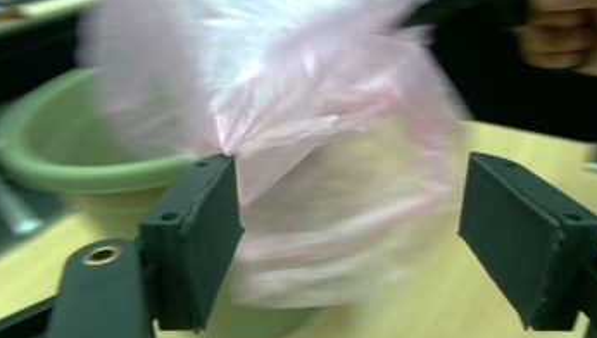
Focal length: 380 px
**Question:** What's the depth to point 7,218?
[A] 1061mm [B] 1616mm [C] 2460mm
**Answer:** [B] 1616mm

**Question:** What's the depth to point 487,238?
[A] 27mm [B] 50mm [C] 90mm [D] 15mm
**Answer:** [C] 90mm

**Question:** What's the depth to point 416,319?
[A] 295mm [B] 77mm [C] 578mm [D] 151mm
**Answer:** [A] 295mm

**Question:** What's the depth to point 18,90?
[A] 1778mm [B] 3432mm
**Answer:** [A] 1778mm

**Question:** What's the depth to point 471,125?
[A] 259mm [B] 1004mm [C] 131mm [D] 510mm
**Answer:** [D] 510mm

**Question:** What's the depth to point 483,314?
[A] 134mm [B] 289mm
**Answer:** [B] 289mm

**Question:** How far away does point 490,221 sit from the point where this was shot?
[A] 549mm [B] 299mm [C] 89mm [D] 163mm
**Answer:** [C] 89mm

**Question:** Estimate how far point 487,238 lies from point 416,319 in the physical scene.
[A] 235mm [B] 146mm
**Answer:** [A] 235mm

